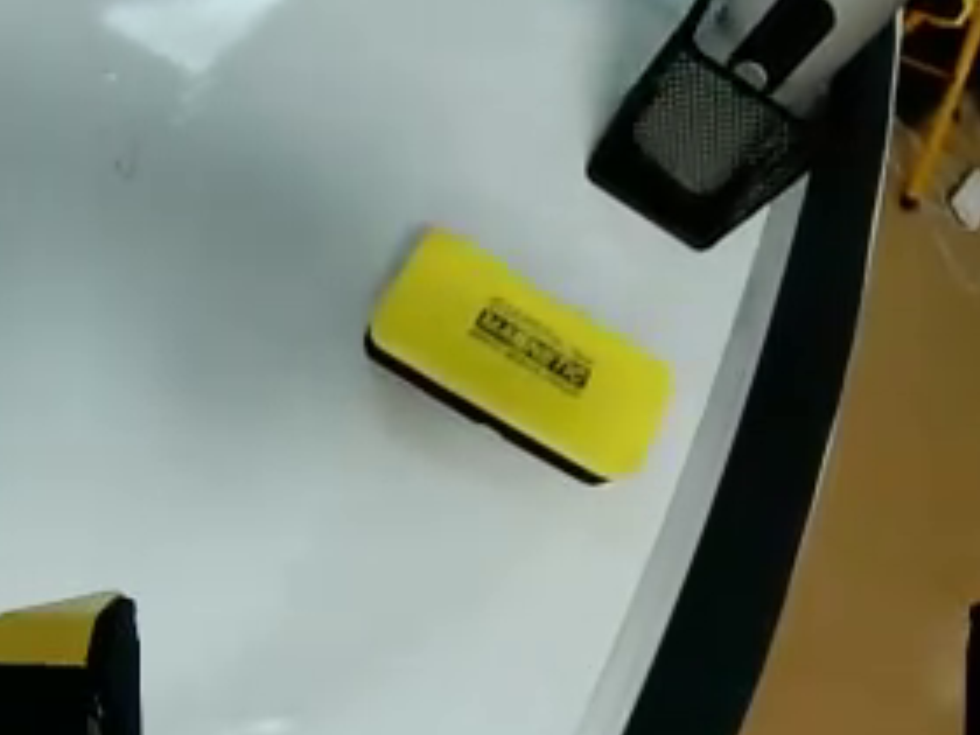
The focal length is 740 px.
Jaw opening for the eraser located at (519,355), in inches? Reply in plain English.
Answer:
The real-world width of the eraser located at (519,355) is close to 2.1 in.
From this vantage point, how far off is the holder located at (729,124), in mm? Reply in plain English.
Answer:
The holder located at (729,124) appears at a camera distance of 276 mm.
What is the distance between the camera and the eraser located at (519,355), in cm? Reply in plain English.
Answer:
From the viewpoint of this photo, the eraser located at (519,355) is 26.4 cm away.
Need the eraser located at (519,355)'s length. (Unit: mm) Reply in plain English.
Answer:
Based on the photo, the length of the eraser located at (519,355) is estimated at 114 mm.
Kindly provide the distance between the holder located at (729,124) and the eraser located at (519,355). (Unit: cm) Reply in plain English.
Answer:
As the crow flies, the holder located at (729,124) to the eraser located at (519,355) is 12.0 cm.
